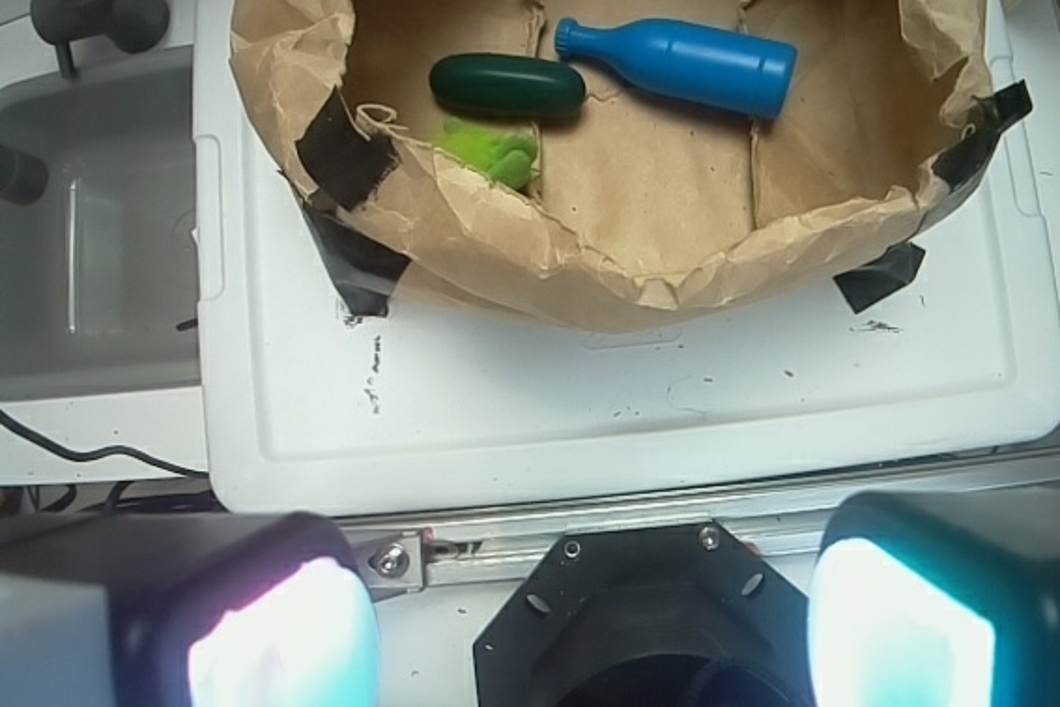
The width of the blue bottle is three centimetres.
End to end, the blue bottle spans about eleven centimetres.
